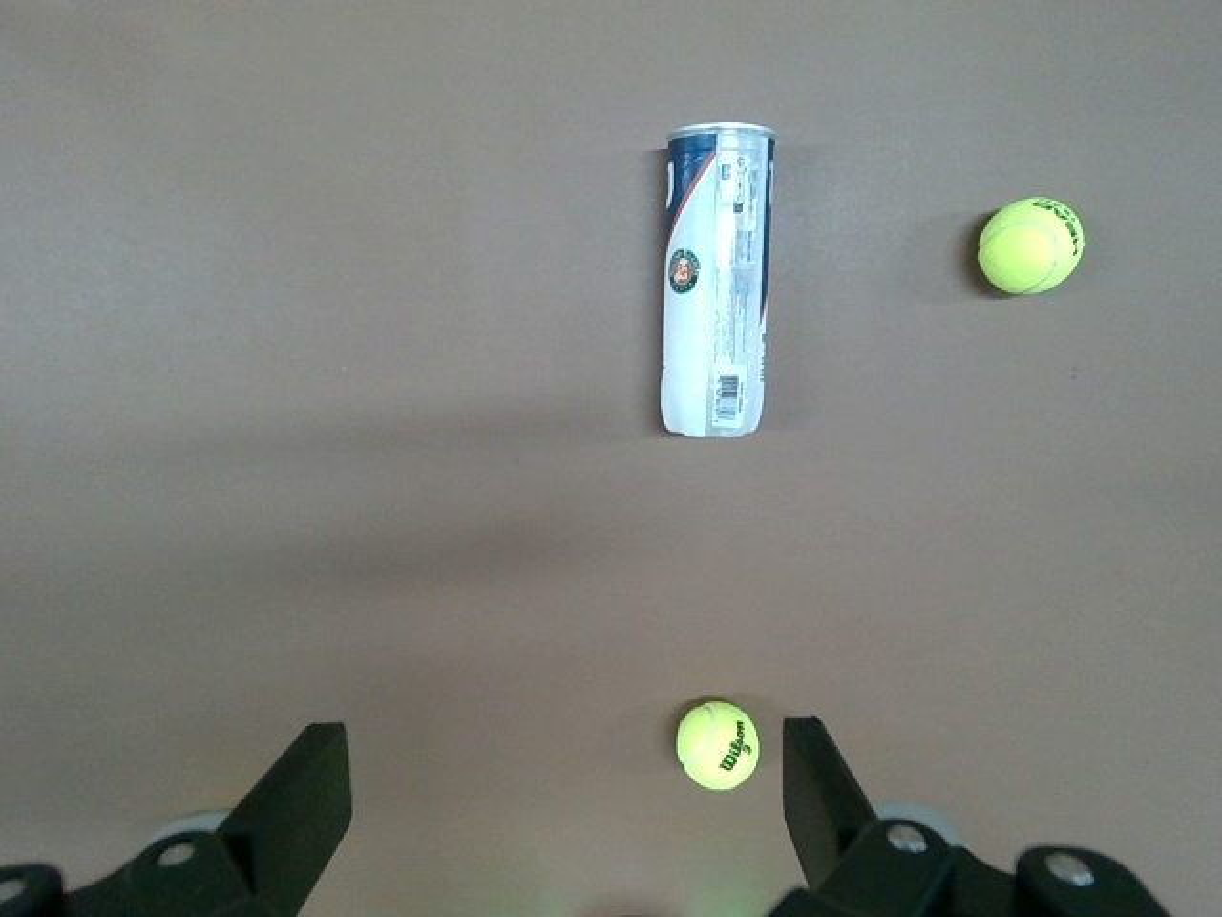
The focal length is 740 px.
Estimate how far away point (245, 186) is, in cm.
55.4
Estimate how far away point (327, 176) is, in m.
0.553
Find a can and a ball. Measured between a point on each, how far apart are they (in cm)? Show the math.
Can: pixel (718, 170), depth ≈ 48.7 cm
Ball: pixel (1033, 239), depth ≈ 50.9 cm
Gap in the image plane ≈ 22.6 cm
Depth gap = 50.9 − 48.7 = 2.2 cm
Straight-line distance = √(gap in the image plane² + depth gap²) = √(22.6² + 2.2²) = 22.7 cm
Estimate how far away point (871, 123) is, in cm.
54.4
